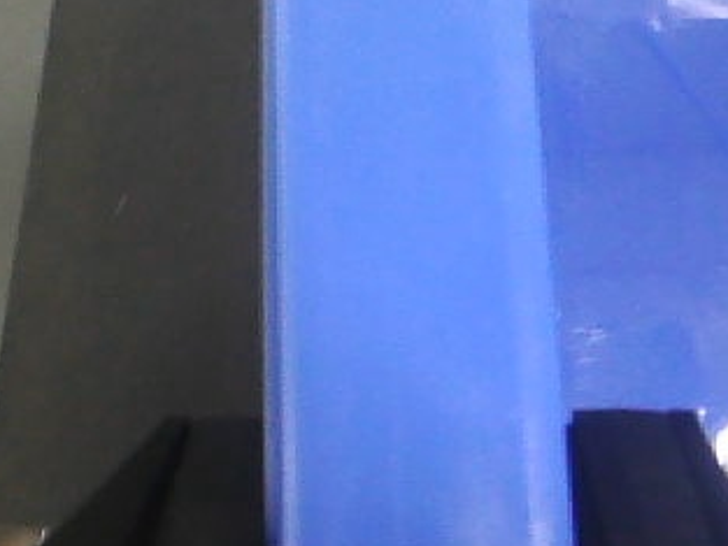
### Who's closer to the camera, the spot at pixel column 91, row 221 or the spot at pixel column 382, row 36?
The spot at pixel column 382, row 36

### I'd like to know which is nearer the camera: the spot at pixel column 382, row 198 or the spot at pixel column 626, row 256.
The spot at pixel column 382, row 198

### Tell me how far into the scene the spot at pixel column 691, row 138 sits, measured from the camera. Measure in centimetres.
27.1 centimeters

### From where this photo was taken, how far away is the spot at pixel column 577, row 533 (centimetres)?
8.9 centimeters

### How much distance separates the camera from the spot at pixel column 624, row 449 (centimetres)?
9.5 centimeters

